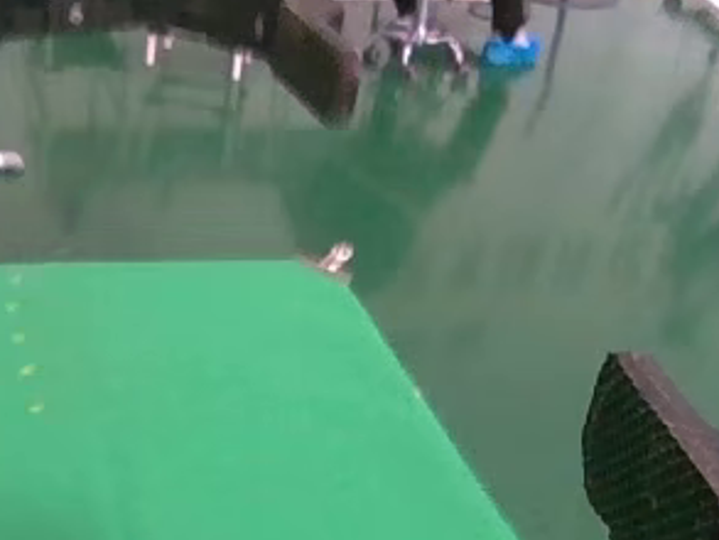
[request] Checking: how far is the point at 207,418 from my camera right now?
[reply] 99.1 cm
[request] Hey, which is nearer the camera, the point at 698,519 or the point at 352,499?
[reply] the point at 698,519
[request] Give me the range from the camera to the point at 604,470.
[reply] 15.1 cm
